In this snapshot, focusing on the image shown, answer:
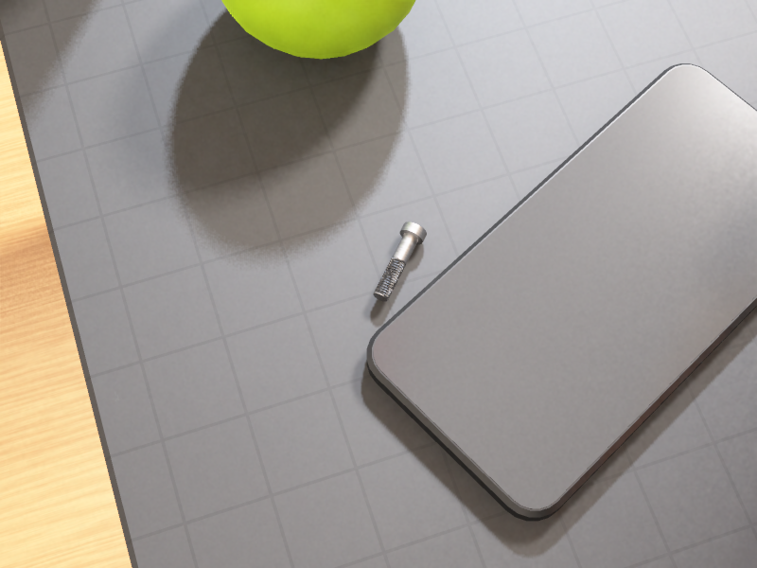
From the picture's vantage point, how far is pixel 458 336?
0.351 m

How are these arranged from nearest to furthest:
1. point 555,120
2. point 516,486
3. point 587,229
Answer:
point 516,486 < point 587,229 < point 555,120

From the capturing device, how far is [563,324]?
0.353 metres

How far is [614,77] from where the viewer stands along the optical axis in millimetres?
396

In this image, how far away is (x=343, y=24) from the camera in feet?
1.174

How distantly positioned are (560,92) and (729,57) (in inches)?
2.31

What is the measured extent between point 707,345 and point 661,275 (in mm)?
25

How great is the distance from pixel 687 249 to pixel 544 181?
0.157ft

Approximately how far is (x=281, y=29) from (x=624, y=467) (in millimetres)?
163

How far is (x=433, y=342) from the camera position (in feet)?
1.148

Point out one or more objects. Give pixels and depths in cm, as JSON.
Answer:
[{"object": "phone", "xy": [586, 297], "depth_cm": 35.6}]

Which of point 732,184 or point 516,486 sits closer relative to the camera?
point 516,486

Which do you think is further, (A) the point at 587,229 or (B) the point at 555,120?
(B) the point at 555,120

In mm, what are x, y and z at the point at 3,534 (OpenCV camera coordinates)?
(-392, 261, 1258)

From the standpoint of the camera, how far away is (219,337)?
358 mm

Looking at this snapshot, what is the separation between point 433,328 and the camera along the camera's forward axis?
35.2 cm

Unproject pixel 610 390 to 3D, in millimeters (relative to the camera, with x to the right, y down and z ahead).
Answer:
(67, 30, 345)

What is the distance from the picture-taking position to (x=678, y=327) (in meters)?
0.353
